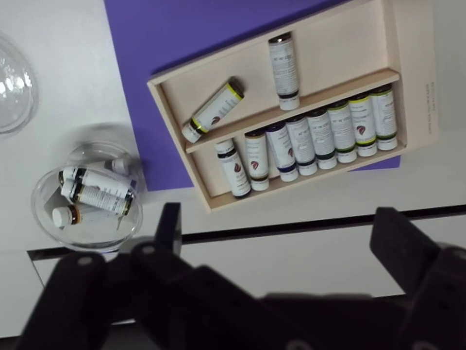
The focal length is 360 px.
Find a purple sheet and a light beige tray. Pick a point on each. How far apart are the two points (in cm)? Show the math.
Purple sheet: at (165, 30), depth: about 36.6 cm
Light beige tray: at (364, 43), depth: about 38.0 cm
Gap across the image: about 21.0 cm
Depth gap = 38.0 - 36.6 = 1.4 cm
Distance = sqrt(gap across the image^2 + depth gap^2) = sqrt(21.0^2 + 1.4^2) = 21.0 cm
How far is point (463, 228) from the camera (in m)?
0.53
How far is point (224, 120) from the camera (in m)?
0.42
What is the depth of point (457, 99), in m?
0.42
